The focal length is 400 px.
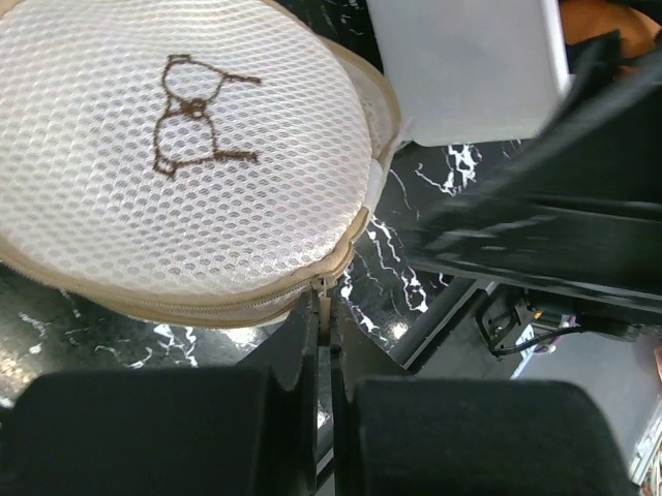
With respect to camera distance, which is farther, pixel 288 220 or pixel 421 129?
pixel 421 129

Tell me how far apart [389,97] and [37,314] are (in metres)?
0.231

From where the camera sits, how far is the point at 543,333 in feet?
1.652

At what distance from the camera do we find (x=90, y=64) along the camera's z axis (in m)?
0.136

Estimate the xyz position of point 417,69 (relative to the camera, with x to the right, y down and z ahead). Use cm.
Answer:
(5.9, -12.7, 27.9)

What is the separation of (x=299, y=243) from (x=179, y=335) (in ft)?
0.589

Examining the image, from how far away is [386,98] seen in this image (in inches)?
6.75

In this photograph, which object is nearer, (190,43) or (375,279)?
(190,43)

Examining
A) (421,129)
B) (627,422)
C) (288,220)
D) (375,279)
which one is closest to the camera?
(288,220)

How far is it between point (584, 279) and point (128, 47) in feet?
0.540

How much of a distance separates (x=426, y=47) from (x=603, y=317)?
0.304 metres

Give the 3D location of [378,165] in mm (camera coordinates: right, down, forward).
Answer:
(18, -33, 156)

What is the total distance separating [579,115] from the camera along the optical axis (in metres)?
0.103

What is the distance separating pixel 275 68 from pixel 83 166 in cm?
7.9

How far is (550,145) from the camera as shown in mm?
105

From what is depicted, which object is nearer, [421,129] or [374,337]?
[421,129]

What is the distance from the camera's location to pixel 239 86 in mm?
150

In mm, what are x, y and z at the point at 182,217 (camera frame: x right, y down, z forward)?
(-49, -11, 130)

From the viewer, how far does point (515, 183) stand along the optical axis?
108mm

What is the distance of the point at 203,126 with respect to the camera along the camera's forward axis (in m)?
0.141

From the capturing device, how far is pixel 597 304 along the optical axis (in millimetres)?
384

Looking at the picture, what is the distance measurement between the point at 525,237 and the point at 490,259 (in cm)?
1.1

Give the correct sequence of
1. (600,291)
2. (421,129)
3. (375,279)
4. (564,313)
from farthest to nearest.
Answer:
(564,313) > (375,279) > (421,129) > (600,291)
